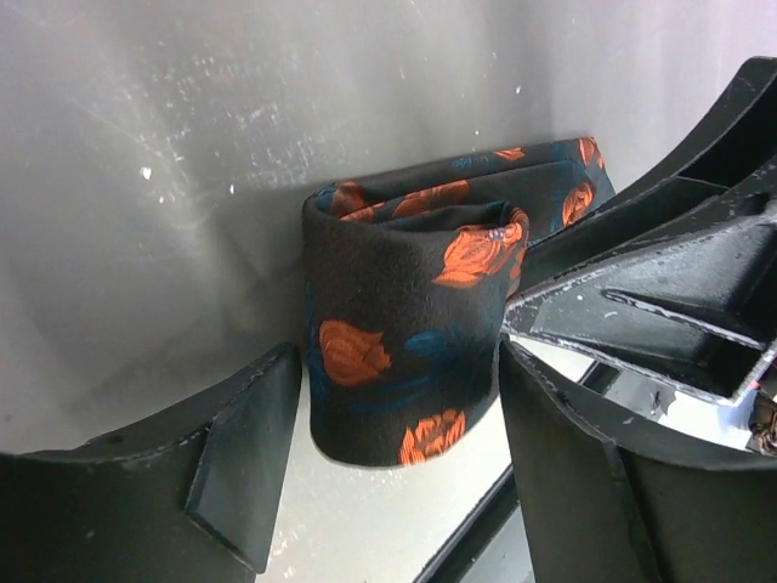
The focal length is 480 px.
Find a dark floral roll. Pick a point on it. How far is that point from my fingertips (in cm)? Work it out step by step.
Where the fingertips would meet: pixel (397, 353), depth ≈ 14.9 cm
Dark floral roll: pixel (414, 249), depth ≈ 11.4 cm
Forward = object depth - fingertip depth = 11.4 - 14.9 = -3.5 cm
Right of the fingertips ≈ 0.4 cm
Down from the fingertips ≈ -2.9 cm
Total distance = sqrt(forward^2 + right^2 + down^2) = sqrt((-3.5)^2 + 0.4^2 + (-2.9)^2) = 4.6 cm
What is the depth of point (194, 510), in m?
0.075
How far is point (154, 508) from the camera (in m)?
0.063
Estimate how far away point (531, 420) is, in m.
0.110
